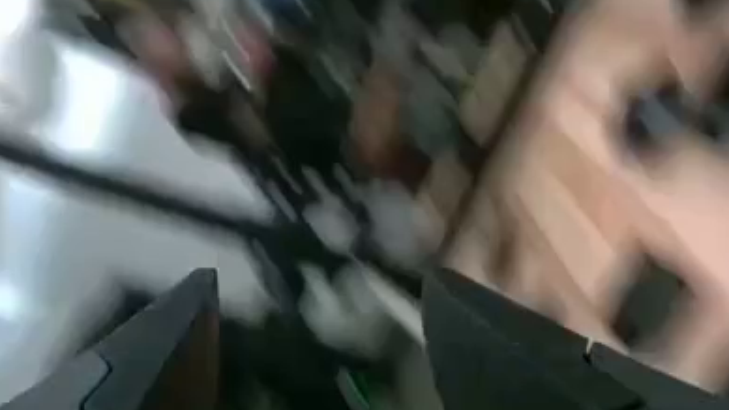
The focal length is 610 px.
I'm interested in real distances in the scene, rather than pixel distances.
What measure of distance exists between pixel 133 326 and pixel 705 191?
402 millimetres

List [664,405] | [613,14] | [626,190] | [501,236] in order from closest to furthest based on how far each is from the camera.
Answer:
[664,405] → [626,190] → [613,14] → [501,236]

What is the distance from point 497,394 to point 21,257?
1.889 metres

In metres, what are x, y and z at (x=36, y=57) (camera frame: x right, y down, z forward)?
(-0.770, -0.349, 1.338)

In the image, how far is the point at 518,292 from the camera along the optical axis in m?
0.580

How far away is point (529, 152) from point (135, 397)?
614 mm

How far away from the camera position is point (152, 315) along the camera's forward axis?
0.267 ft

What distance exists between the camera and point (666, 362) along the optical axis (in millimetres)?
393

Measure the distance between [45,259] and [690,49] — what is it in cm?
171.3

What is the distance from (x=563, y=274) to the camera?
0.521 metres

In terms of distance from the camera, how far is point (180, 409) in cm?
7.5

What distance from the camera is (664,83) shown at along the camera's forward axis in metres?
0.471

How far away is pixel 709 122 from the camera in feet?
1.371

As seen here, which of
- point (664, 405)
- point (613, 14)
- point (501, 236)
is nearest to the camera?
point (664, 405)

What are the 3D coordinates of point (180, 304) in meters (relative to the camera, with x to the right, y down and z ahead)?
(-0.027, 0.014, 0.086)

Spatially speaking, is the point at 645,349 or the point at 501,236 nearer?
the point at 645,349

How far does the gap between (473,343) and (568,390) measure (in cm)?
2.2

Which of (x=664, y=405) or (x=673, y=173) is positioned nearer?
(x=664, y=405)

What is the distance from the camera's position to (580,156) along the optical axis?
0.548 metres

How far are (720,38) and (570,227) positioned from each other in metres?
0.175

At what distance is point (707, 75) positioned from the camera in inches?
16.95

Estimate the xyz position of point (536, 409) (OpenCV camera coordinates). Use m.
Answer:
(0.020, 0.024, 0.075)
